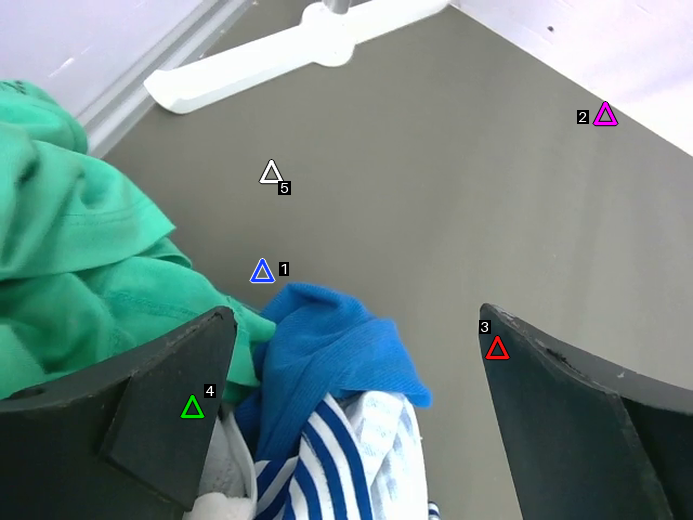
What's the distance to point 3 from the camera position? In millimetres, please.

129

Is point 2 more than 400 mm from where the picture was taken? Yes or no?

yes

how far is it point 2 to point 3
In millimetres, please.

524

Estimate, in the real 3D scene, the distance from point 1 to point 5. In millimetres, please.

90

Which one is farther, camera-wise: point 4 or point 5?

point 5

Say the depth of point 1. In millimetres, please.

328

